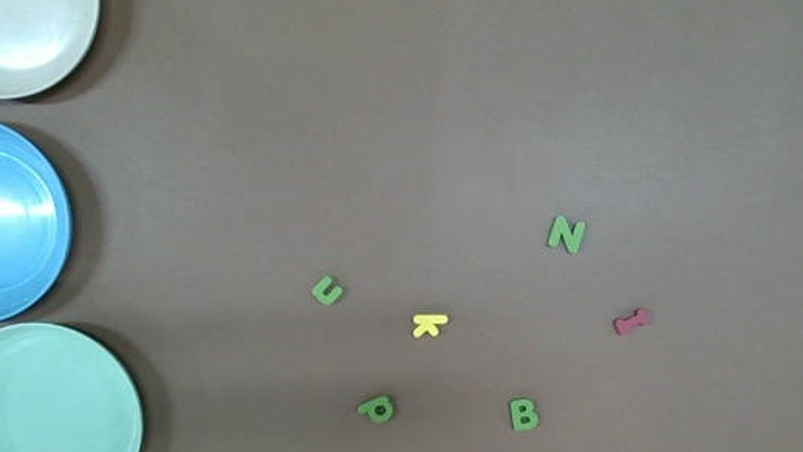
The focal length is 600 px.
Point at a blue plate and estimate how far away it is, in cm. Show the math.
Location: (27, 209)
Edge pixels: (27, 141), (27, 307)
Apparent size = 307 − 141 = 166 px
True size ≈ 15.8 cm
Depth = focal length × true size ÷ apparent size = 600 × 15.8 ÷ 166 = 57.1 cm
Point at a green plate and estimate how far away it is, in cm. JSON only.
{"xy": [62, 403], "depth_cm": 59.8}
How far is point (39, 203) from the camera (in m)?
0.581
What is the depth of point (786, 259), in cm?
58.6
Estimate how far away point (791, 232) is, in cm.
58.3
